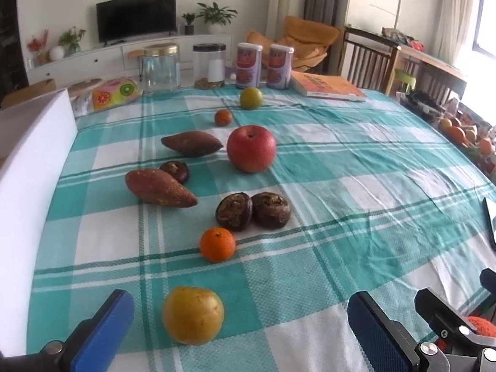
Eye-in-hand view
By the rule that equal-sized things look smaller with distance, which of two equal-sized objects at these positions would seem largest, the orange-covered book or the red apple?
The red apple
If the camera faces along -z, as in OpenGL, which would have the smaller z coordinate, the orange-covered book or the red apple?
The orange-covered book
Scanning the photo from top to bottom, do you reach the orange-covered book after the red apple?
No
